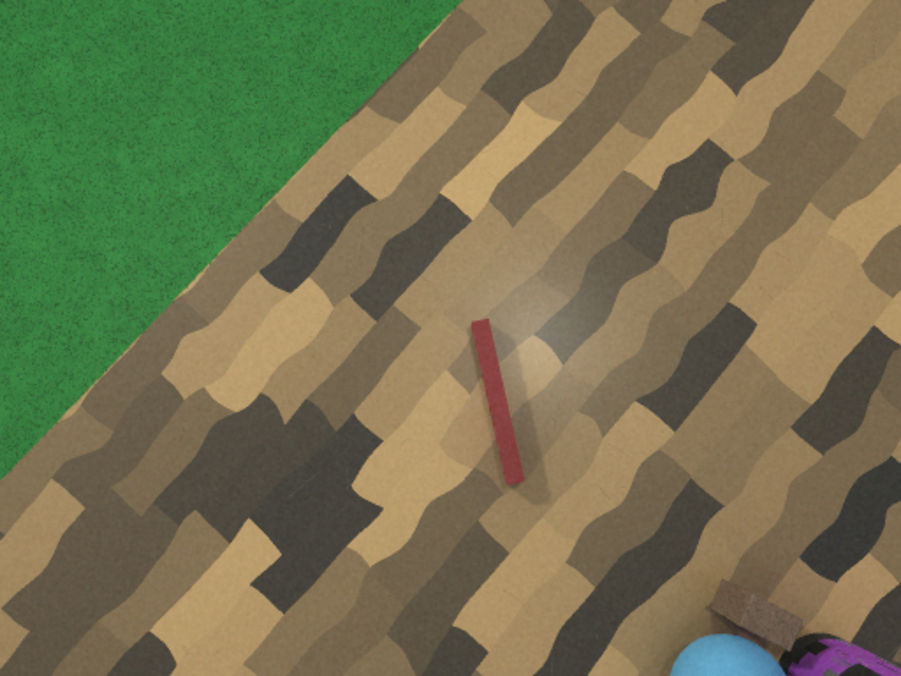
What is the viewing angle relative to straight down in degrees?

8 deg

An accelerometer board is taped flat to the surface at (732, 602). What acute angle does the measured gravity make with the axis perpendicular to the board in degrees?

90 deg

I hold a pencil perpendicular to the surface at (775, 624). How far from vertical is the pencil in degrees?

0 deg

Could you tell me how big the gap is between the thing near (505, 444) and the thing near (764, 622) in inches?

6 inches

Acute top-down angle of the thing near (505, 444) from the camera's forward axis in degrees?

13 deg

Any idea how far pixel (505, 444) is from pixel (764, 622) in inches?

7 inches

